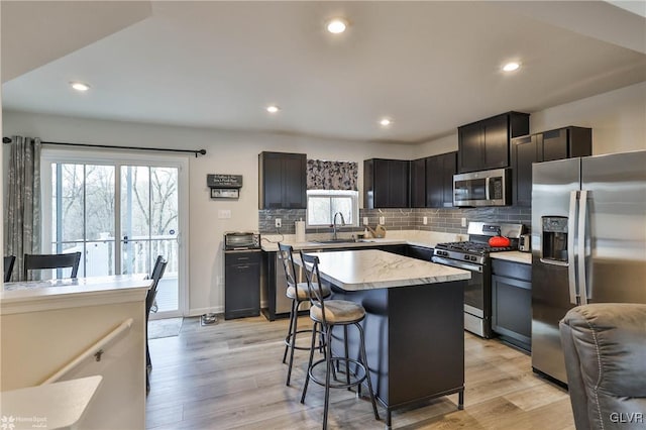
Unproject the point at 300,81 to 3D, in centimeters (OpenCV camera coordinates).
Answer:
(-20, -115, 278)

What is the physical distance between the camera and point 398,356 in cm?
209

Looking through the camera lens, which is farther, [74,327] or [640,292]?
[640,292]

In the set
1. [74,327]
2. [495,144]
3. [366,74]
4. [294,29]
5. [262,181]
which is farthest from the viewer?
[262,181]

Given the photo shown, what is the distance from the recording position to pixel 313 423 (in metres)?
2.12

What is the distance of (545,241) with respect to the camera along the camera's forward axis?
2.69 m

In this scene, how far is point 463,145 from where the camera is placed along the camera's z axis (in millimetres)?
4207

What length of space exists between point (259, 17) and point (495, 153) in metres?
3.07

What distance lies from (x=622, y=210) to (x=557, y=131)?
1266mm

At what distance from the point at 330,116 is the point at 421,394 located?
2.95 m

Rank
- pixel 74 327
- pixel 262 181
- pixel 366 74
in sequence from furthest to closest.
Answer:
pixel 262 181
pixel 366 74
pixel 74 327

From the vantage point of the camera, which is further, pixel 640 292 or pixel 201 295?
pixel 201 295

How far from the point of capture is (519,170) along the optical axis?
3516 millimetres

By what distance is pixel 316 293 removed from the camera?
2258 mm

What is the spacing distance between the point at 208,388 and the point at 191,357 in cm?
65

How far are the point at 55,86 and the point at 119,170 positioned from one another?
4.43 feet

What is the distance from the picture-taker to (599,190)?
2291 millimetres

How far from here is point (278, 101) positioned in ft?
10.8

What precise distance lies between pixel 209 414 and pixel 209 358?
2.93 ft

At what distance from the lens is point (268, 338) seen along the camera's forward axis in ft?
11.6

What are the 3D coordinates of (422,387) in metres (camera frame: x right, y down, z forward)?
(0.67, 1.15, 2.16)

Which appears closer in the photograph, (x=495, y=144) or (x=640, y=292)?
(x=640, y=292)

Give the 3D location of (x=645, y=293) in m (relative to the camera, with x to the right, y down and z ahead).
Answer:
(2.09, 0.51, 2.10)
